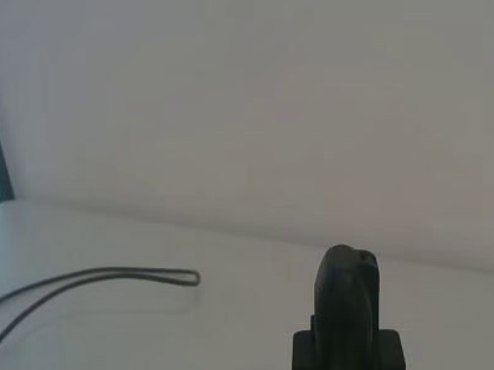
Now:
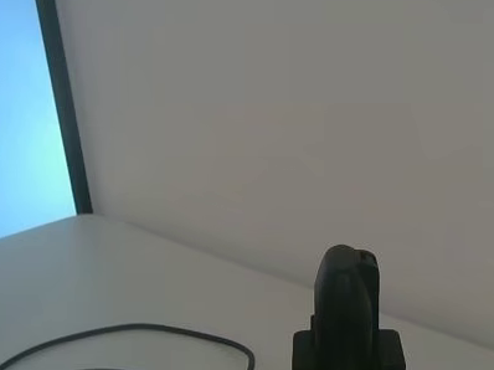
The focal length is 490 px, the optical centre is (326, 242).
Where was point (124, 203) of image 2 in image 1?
[50, 189]
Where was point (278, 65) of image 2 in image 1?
[188, 59]
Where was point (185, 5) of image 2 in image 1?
[101, 12]
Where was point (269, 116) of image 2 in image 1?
[184, 101]
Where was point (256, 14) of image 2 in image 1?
[165, 19]
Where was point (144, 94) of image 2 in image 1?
[65, 90]
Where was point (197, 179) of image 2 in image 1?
[122, 160]
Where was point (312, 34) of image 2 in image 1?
[214, 34]
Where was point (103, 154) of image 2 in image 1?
[25, 147]
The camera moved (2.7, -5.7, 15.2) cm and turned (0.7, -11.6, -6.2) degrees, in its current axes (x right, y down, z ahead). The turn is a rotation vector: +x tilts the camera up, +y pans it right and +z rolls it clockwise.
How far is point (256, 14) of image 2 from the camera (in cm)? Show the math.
In image 1: (165, 19)
Lens distortion: small
Without the rotation = (165, 19) rotated by (-0.7, 11.6, 6.2) degrees = (293, 25)
Shift in x = 293 − 256 = 37 px
Pixels from centre = 293 − 326 = -33 px
Depth = (focal length × move right − pixels from centre × move ahead) ÷ shift = (490 × 2.7 − (-33) × 15.2) ÷ 37 = (1323 − (-501.6)) ÷ 37 = 1824.6 ÷ 37 = 49.3 cm
